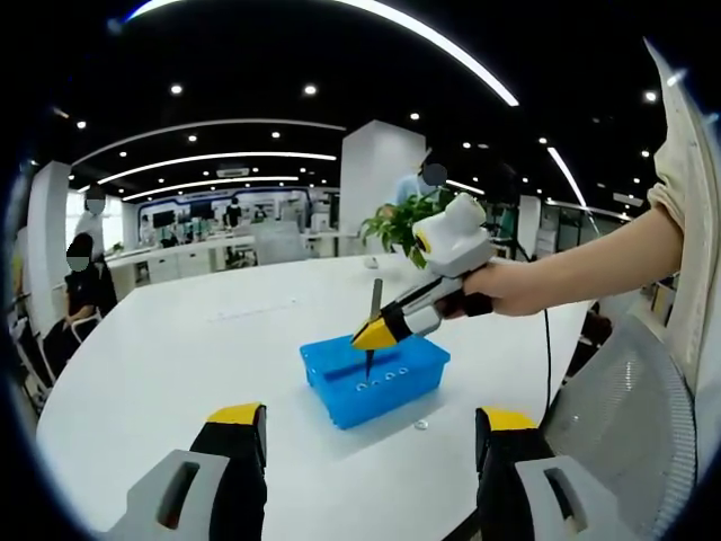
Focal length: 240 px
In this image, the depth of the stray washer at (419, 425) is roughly 24.4 centimetres.
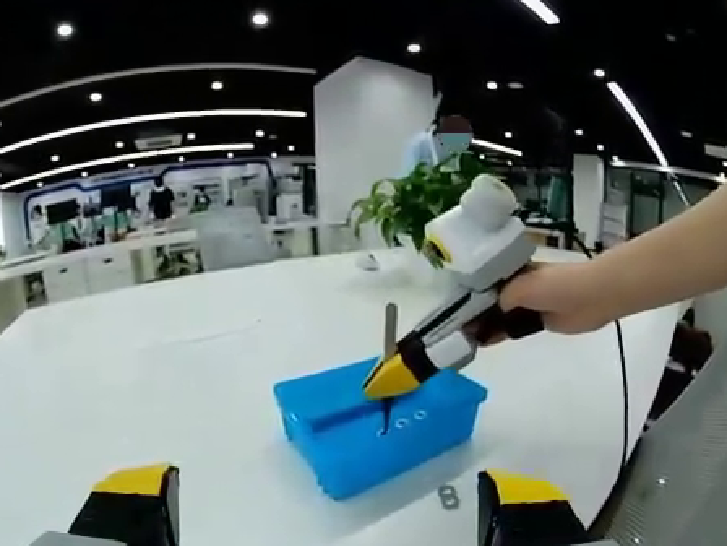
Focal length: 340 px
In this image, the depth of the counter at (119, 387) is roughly 36.2 centimetres.
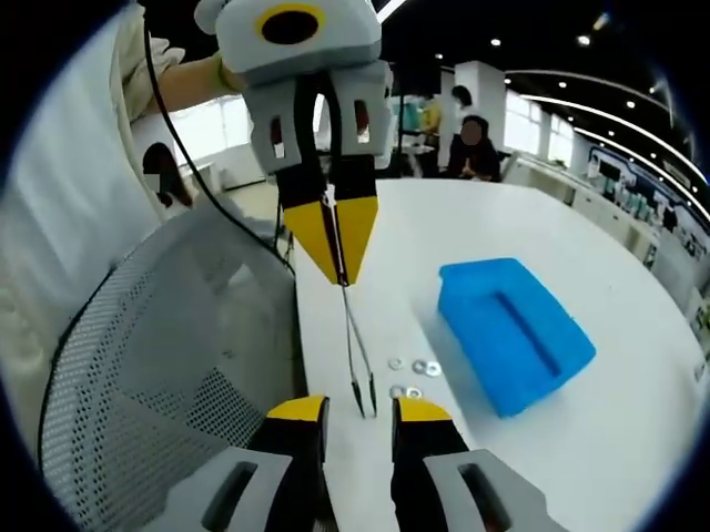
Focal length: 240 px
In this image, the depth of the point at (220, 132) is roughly 289.6 centimetres.
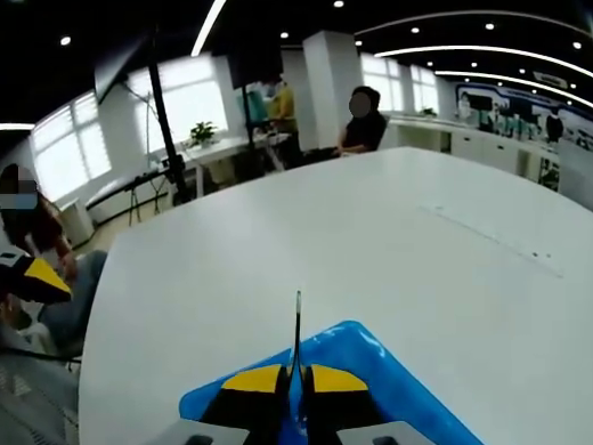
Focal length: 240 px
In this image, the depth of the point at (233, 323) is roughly 22.0 centimetres.
